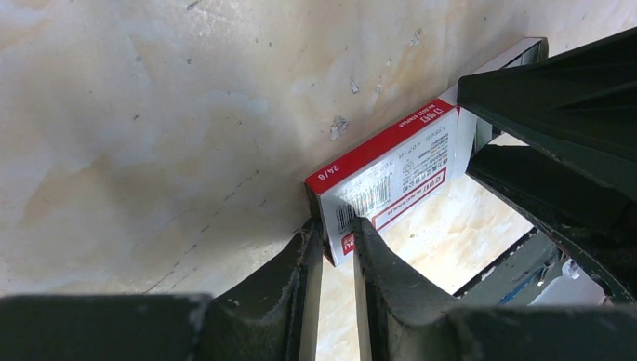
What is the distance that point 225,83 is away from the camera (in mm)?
105

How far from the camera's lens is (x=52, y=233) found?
0.316 ft

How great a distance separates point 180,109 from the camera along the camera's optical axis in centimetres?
10.1

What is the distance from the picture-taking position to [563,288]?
1.540 feet

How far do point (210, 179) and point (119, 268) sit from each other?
0.034 m

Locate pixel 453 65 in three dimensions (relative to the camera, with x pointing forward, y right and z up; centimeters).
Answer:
(16.1, 5.5, 4.7)

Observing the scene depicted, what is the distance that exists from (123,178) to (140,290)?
0.122ft

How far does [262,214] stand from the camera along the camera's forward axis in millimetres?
134

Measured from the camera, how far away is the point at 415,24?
13.8cm

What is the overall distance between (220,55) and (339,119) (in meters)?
0.048

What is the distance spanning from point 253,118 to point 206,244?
0.042 metres

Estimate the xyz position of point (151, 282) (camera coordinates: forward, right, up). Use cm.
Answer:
(11.9, -4.9, -3.0)

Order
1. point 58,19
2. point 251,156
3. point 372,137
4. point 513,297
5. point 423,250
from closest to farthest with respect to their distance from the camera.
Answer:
1. point 58,19
2. point 251,156
3. point 372,137
4. point 423,250
5. point 513,297

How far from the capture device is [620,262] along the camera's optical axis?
0.141 metres

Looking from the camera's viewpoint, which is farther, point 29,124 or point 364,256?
point 364,256

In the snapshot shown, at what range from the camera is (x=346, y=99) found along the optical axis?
0.439 ft

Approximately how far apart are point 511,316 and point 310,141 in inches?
4.12

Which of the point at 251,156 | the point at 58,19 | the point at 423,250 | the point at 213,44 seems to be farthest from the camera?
the point at 423,250

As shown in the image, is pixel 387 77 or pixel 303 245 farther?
pixel 387 77

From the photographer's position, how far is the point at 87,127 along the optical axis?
0.091 meters

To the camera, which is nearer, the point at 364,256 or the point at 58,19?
the point at 58,19

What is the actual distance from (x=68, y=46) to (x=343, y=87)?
0.250ft

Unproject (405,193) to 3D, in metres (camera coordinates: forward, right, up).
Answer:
(0.161, 0.035, -0.005)
